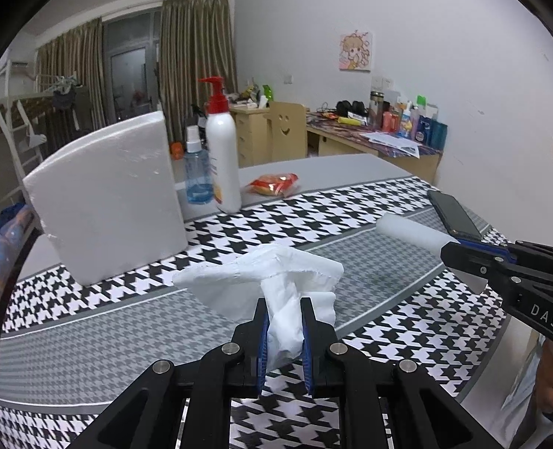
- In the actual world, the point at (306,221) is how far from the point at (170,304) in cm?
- 20.7 centimetres.
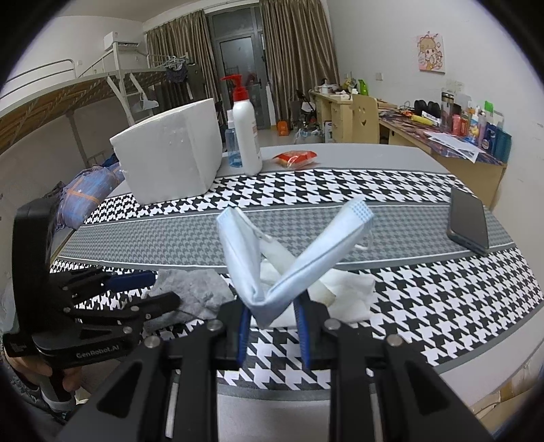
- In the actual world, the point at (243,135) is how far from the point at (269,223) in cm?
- 17.9 centimetres.
